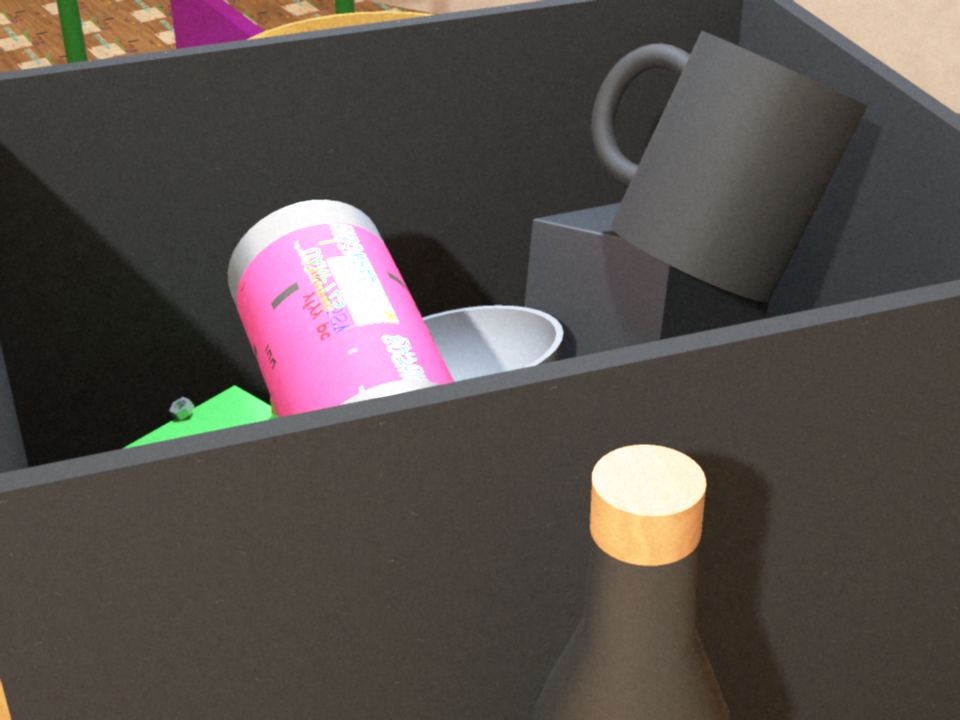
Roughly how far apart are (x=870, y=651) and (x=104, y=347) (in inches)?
15.27

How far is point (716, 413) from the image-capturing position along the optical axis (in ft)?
1.58

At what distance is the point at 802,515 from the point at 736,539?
2.6 cm

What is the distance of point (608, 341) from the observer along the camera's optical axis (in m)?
0.66

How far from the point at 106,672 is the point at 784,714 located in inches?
10.59

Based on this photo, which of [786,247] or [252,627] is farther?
[786,247]

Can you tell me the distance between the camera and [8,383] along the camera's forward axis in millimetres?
711

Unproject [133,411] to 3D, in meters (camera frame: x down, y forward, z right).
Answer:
(0.026, 0.755, -0.176)

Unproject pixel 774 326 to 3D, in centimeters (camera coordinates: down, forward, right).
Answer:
(-1.1, 47.6, 9.4)

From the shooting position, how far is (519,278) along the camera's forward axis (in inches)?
31.09

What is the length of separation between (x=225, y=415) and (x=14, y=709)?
0.28 meters

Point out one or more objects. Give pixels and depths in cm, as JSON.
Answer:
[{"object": "mug", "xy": [725, 161], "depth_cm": 56.7}]

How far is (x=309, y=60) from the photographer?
68.5 cm

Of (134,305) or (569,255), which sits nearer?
(569,255)

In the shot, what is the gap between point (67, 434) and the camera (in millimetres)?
749

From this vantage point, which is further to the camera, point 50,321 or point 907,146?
point 50,321

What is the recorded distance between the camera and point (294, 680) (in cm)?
48.4

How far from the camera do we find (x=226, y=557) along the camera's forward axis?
0.45m
